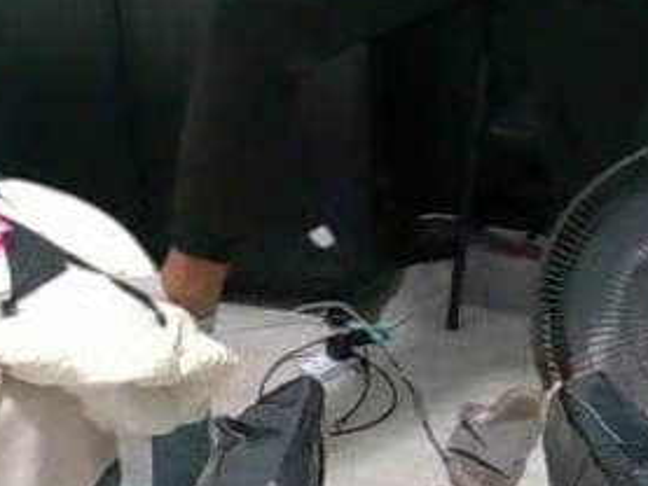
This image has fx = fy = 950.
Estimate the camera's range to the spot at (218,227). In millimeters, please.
Approximately 1098 mm
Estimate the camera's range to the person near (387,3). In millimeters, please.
Approximately 1029 mm
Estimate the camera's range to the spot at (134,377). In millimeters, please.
Approximately 932 mm
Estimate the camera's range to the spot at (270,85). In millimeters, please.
Approximately 1016 mm
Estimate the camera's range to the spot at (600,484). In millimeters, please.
Approximately 84 mm
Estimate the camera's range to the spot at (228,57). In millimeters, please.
Approximately 1005 mm
